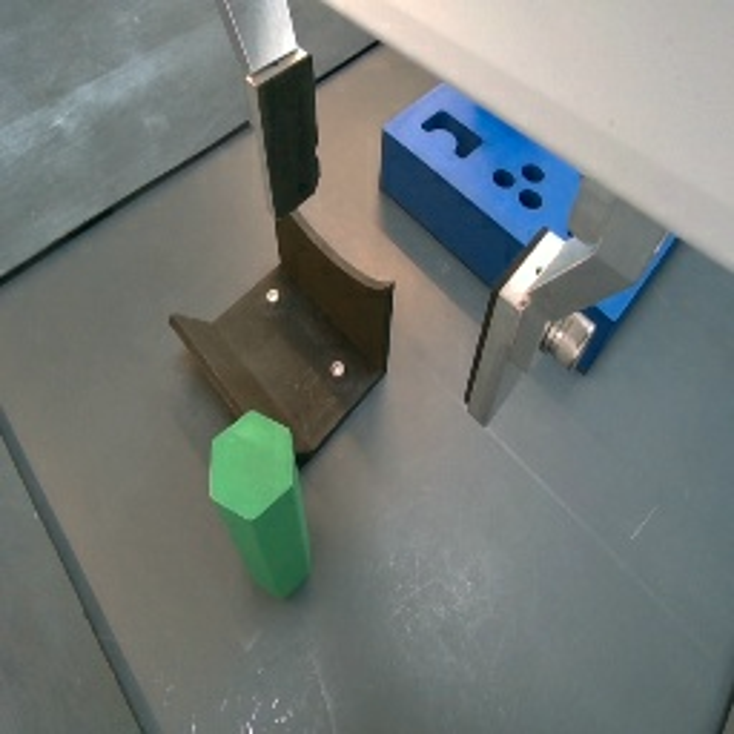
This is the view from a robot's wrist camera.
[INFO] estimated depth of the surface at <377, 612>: 26.8cm
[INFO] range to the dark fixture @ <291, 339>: 34.8cm
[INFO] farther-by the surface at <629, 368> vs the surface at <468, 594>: 7.6cm
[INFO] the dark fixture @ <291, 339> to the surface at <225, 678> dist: 17.8cm
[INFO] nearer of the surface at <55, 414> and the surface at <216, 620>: The surface at <216, 620>
